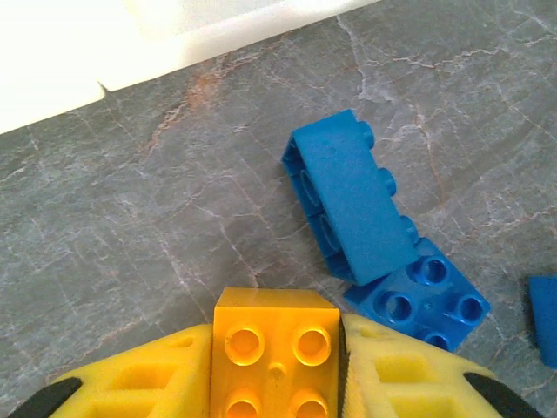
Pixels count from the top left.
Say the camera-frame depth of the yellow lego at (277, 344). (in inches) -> 3.3 inches
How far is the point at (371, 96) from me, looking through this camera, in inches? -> 5.3 inches
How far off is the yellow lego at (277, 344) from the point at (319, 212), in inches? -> 2.1 inches
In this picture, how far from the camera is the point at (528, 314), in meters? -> 0.129 meters
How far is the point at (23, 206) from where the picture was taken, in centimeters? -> 11.9 centimeters
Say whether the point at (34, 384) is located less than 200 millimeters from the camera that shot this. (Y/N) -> Y
